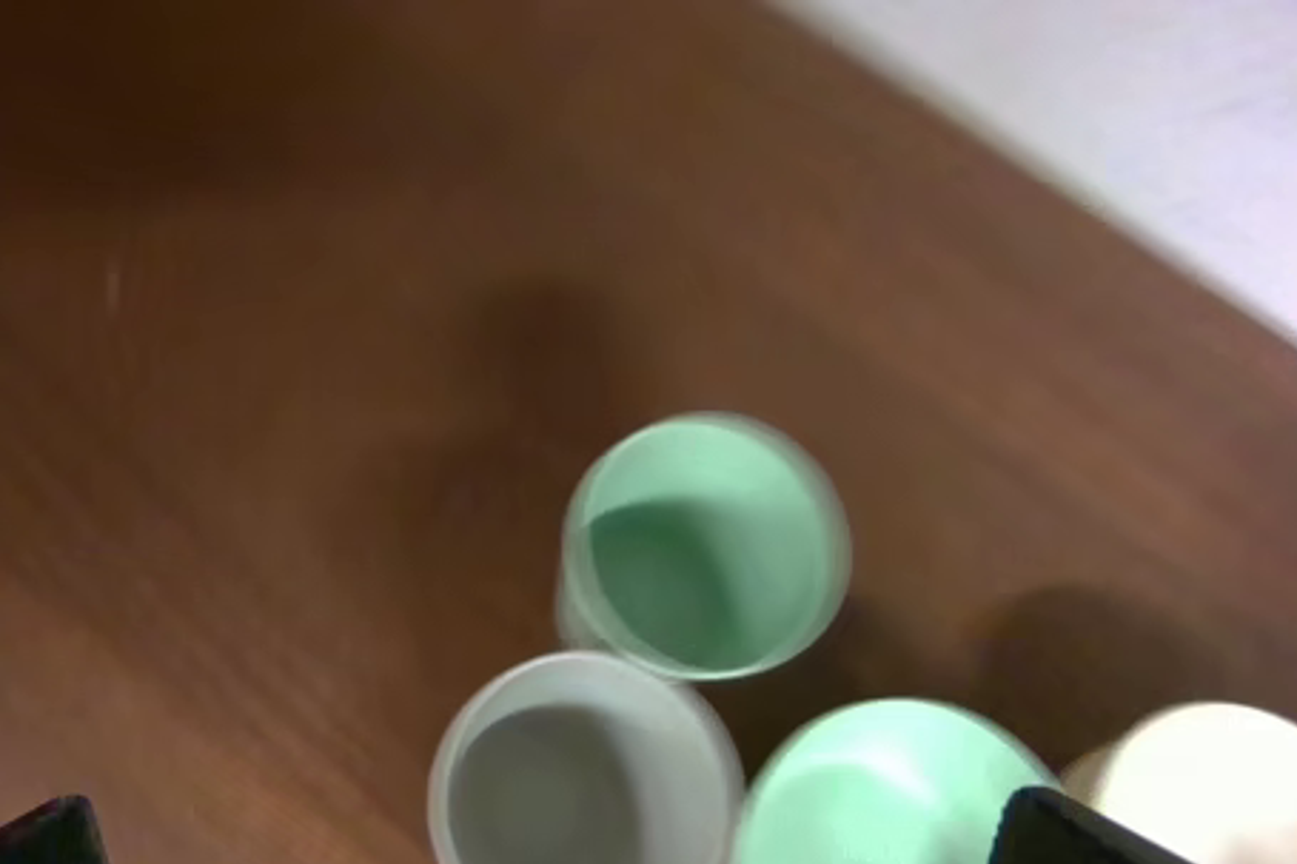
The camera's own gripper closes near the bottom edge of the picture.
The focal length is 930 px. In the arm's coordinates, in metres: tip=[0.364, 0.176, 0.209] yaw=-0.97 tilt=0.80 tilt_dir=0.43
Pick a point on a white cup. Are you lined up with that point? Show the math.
White cup: at (588, 771)
Spot straight below the gripper: (455, 835)
Offset right in the image ≈ 0.050 m
Offset up in the image ≈ 0.022 m
Image right, in the arm's axes = (cos(yaw), sin(yaw)) = (cos(-0.97), sin(-0.97)) = (0.565, -0.825)
Image up, in the arm's axes = (-sin(yaw), cos(yaw)) = (0.825, 0.565)
Move = offset right · image right + offset up · image up = 0.050 · (0.565, -0.825) + 0.022 · (0.825, 0.565) = (0.046, -0.029) m
Goal = tip + move = (0.364, 0.176) + (0.046, -0.029) = (0.410, 0.147) m
Distance to move = √(0.046² + (-0.029)²) = 0.054 m
Lined up (within 0.02 m)? 0.054 ≥ 0.02, so no
